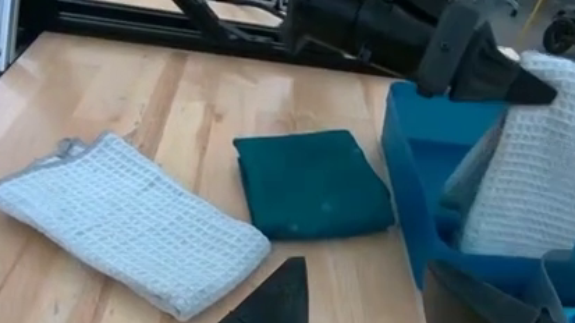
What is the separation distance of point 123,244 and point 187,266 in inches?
2.02

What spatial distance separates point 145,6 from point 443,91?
54.3 cm

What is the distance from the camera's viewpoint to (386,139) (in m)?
0.498

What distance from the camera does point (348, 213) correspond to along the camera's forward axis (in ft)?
1.299

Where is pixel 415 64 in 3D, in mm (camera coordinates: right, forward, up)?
(95, 332, 71)

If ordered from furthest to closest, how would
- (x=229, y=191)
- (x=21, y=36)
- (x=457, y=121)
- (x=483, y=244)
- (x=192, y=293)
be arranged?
(x=21, y=36)
(x=457, y=121)
(x=229, y=191)
(x=483, y=244)
(x=192, y=293)

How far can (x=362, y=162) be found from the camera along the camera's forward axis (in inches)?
17.32

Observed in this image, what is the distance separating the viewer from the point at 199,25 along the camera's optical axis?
24.73 inches

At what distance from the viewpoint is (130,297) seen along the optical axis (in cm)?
32.9

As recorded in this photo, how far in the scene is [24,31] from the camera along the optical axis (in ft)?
1.961

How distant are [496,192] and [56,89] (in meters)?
0.467

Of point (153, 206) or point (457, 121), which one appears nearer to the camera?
point (153, 206)

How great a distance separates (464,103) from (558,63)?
200 mm

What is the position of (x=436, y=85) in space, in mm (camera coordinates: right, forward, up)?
(93, 277, 47)

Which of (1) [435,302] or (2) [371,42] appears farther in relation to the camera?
(2) [371,42]

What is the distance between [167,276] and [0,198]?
145mm

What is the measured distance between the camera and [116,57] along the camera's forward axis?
59.8 centimetres

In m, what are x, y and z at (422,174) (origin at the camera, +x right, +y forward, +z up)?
(0.151, 0.492, -0.015)

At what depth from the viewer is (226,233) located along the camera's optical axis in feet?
1.185

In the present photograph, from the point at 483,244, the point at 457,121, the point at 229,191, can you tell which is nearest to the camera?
the point at 483,244

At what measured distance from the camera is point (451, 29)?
0.913 feet

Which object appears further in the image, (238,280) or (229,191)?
(229,191)

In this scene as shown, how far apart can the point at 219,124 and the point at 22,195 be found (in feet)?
0.686
